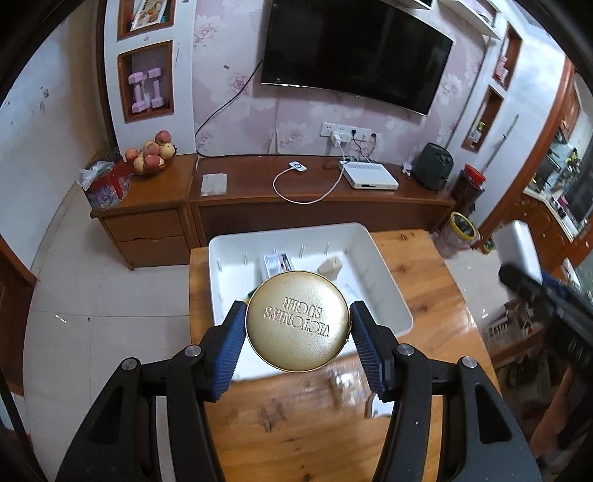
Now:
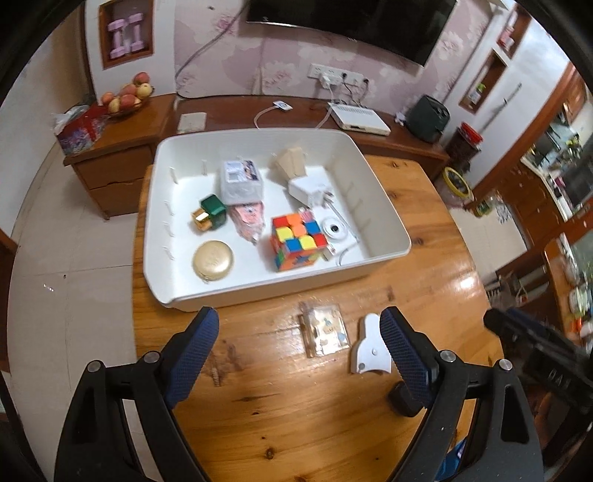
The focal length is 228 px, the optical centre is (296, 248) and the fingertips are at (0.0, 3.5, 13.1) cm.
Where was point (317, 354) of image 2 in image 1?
[343, 405]
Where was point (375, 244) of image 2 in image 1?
[387, 320]
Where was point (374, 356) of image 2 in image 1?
[384, 405]
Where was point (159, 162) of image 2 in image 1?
[210, 257]
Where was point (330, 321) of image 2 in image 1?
[352, 382]
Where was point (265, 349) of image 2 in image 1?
[305, 404]
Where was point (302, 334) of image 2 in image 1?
[331, 392]
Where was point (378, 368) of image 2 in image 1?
[387, 413]
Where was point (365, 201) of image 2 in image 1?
[378, 283]
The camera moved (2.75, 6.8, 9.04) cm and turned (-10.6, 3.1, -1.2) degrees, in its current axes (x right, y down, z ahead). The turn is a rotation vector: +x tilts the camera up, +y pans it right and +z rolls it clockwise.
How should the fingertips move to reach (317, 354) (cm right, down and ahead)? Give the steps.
Match in image 1: (343, 405)
Lens distortion: too large to triangulate
Depth ≈ 23.7 cm
Right of the camera ≈ 2.4 cm
Down from the camera ≈ 12.0 cm
Offset = (right, down, depth) - fingertips = (2.4, 12.0, 23.7) - (0.0, 3.5, 13.1) = (2.4, 8.5, 10.6) cm
Is that point where the fingertips would close? no
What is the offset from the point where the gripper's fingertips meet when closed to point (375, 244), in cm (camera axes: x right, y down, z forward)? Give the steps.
Match in image 1: (387, 320)
Lens distortion: too large to triangulate
Depth ≈ 32.8 cm
Right of the camera ≈ 11.9 cm
Down from the camera ≈ -0.6 cm
Offset = (right, down, depth) - fingertips = (11.9, -0.6, 32.8) - (0.0, 3.5, 13.1) = (11.9, -4.1, 19.7) cm
Is that point where the fingertips would close? no
